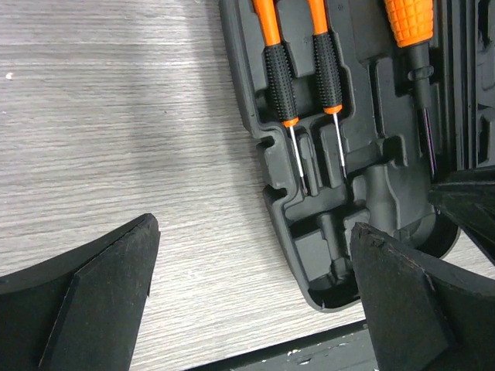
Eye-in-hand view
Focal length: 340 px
Q1. If the long screwdriver at (281, 93)'s image x-coordinate (increasing rightward) were mistakenly reported using the stubby screwdriver at (411, 18)'s, would the value be too small or too large?
A1. Too large

Q2. Which side of the stubby screwdriver at (411, 18) would I tap, left or right as seen in the image, to move it closer to the long screwdriver at (281, 93)?
A2. Right

